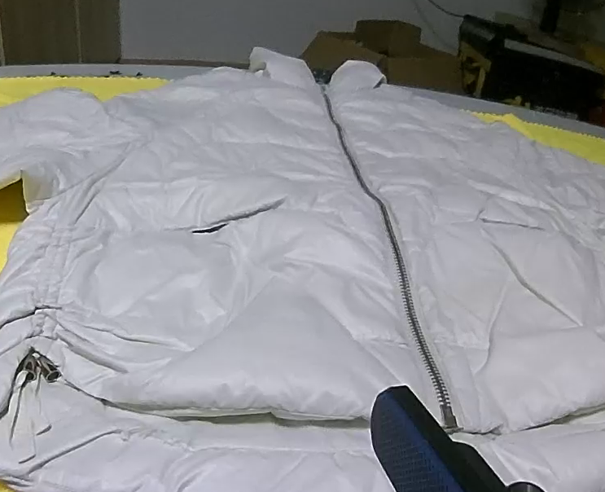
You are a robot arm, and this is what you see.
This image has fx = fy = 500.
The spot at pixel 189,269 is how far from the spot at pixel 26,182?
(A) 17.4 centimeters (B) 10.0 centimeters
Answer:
A
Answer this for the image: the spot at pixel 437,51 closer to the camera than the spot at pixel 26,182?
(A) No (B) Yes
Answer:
A
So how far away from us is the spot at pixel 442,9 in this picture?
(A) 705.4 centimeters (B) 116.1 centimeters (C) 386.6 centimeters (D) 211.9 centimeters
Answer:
D
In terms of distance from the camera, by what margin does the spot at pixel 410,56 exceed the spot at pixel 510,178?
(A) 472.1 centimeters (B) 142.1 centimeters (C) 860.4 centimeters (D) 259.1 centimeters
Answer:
B
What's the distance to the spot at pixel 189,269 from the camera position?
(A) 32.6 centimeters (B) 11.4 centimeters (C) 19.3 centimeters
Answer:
A
